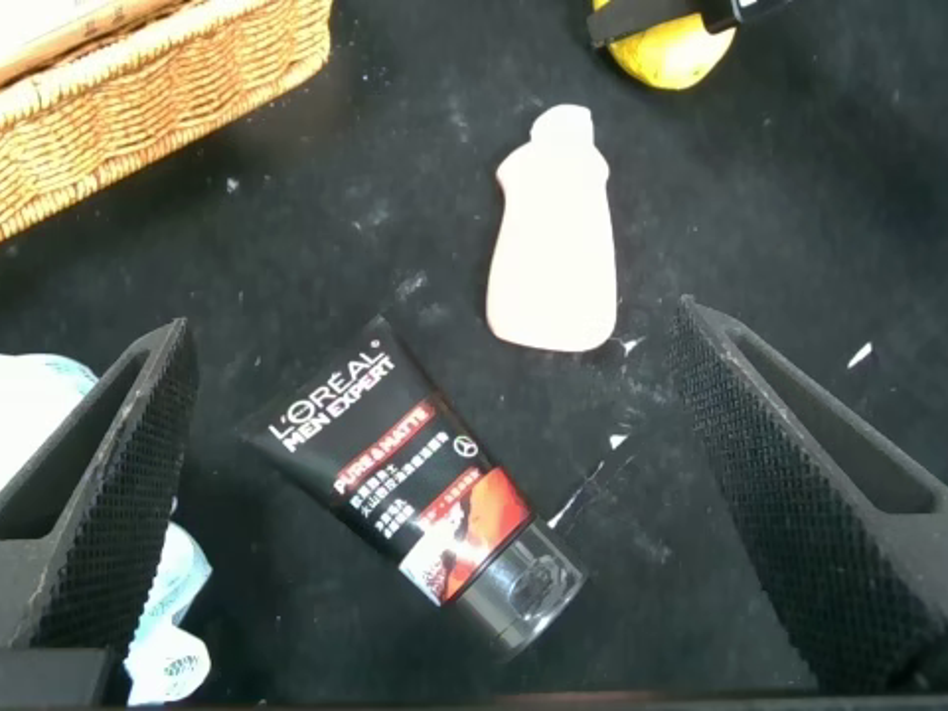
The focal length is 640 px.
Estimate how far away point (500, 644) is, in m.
0.205
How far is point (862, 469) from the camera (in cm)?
8.1
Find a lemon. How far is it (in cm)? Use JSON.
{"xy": [666, 56], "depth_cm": 31.0}
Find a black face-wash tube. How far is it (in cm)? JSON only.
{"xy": [364, 435], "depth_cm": 23.7}
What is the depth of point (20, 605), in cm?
6.4
